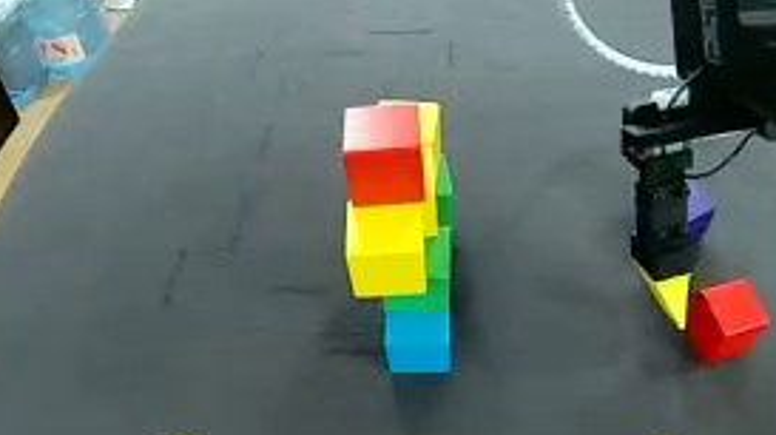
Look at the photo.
Which direction, right or left in the image, do you nudge the purple cube near [706, 206] to move it farther from the blue cube near [413, 334]? -> right
If this photo were rotated 360 degrees, which side would the purple cube near [706, 206] be on, left or right? -> right
Cutting away the image from the top down, is the purple cube near [706, 206] gone before the green cube near [439, 280]? -> yes
